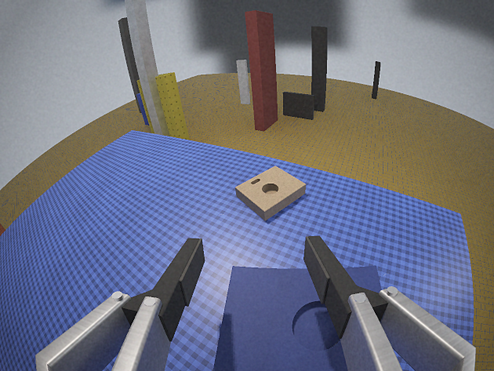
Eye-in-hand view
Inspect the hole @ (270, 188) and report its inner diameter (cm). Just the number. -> 1.9
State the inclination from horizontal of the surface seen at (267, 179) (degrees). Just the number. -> 1
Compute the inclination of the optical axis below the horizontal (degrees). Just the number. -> 39
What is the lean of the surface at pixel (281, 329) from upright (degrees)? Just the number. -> 90
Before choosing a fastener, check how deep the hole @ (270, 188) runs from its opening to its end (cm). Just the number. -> 0.9
